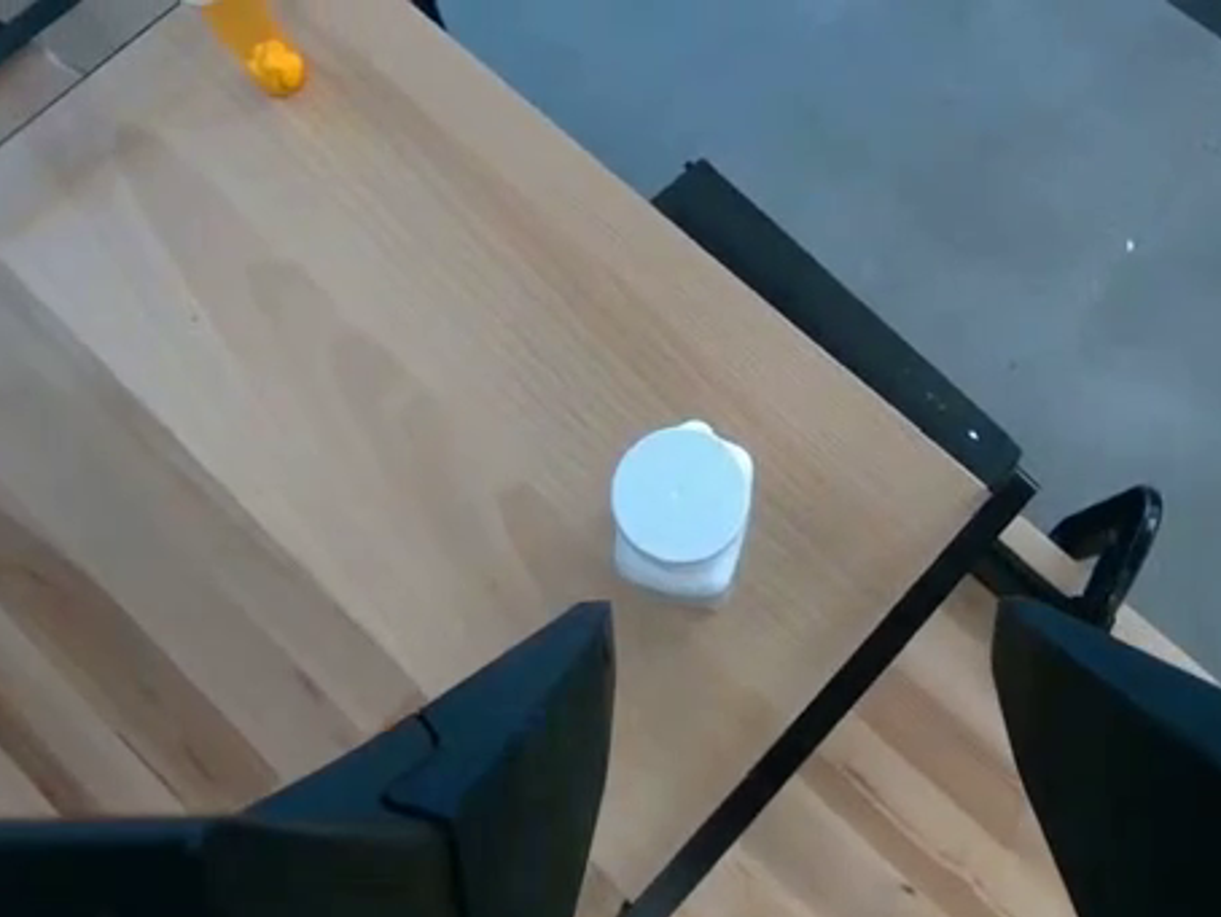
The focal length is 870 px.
| gripper opening for the small white bottle seen at [684, 471] (centimeters) | 4 |
